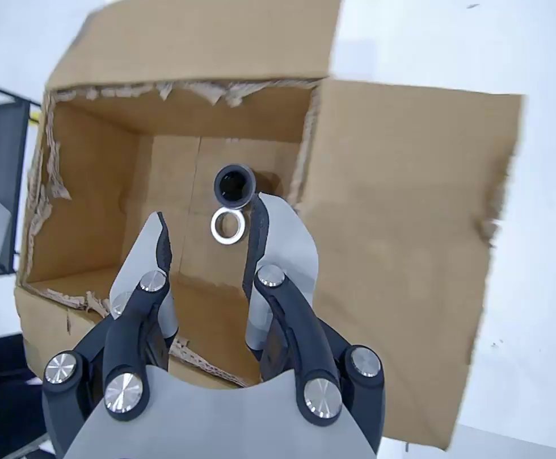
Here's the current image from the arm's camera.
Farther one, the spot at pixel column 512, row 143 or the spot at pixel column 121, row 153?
spot at pixel column 121, row 153
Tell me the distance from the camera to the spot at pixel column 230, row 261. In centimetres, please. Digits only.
36.7
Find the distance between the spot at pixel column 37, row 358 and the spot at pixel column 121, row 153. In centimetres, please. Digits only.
27.7
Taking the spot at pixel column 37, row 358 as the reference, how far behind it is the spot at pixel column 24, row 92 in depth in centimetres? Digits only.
111.5
